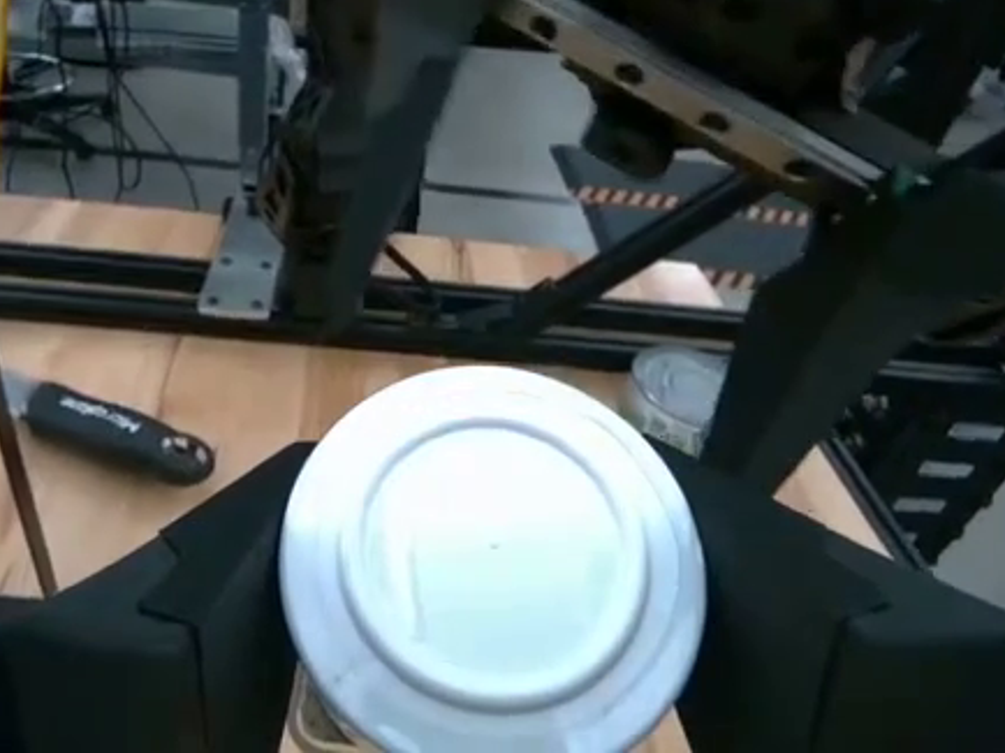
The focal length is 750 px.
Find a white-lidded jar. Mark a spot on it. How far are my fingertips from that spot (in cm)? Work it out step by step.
Where the fingertips would meet: at (476, 475), depth ≈ 11.0 cm
White-lidded jar: at (496, 559), depth ≈ 7.7 cm
Ahead = object depth − fingertip depth = 7.7 − 11.0 = -3.3 cm
Right of the fingertips ≈ -0.1 cm
Down from the fingertips ≈ 0.3 cm
Straight-line distance = √(ahead² + right² + down²) = √((-3.3)² + (-0.1)² + 0.3²) = 3.3 cm
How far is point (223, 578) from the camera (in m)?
0.065
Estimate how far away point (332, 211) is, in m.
0.483
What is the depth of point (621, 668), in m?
0.073
